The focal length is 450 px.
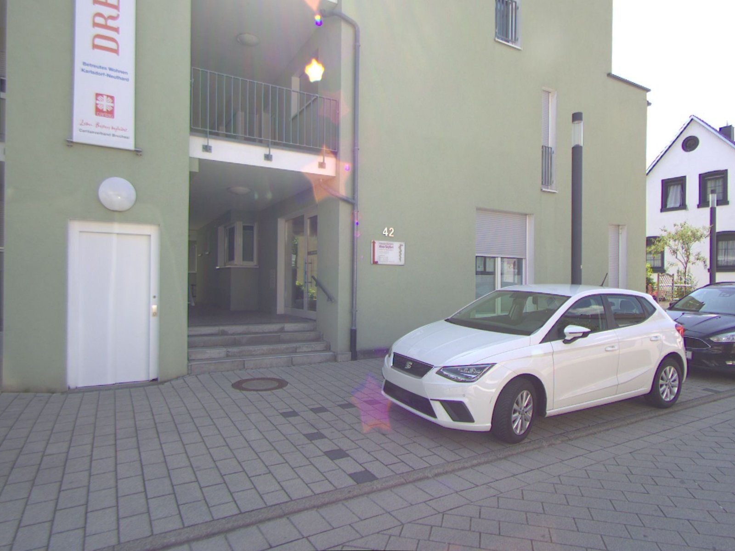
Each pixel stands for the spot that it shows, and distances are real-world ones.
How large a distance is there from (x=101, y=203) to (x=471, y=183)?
6841mm

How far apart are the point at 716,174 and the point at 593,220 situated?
15147 mm

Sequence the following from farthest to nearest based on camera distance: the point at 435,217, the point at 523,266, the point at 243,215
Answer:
the point at 243,215 → the point at 523,266 → the point at 435,217

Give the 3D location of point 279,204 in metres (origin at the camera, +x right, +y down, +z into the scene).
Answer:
(-2.06, -1.61, 10.61)

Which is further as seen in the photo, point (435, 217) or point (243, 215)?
point (243, 215)

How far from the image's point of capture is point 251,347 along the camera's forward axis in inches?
300

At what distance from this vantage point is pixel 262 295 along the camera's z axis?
11.8 m

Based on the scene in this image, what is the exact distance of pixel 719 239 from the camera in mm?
21638

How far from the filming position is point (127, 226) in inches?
259

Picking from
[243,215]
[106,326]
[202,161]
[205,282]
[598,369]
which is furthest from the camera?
[205,282]

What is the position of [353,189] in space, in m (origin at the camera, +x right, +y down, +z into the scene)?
(-0.26, -1.49, 8.18)

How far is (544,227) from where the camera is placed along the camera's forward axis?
422 inches

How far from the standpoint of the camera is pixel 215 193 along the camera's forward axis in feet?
32.2

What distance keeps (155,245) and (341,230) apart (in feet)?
9.93

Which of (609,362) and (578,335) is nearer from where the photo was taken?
(578,335)

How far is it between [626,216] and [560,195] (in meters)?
2.76

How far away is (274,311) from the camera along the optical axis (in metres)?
11.0

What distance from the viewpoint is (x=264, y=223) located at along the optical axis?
11659 mm

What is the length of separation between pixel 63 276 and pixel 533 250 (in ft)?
30.1

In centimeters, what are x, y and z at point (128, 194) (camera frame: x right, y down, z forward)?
(-339, -111, 643)

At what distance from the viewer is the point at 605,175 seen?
39.2 ft

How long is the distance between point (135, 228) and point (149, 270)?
2.01 feet
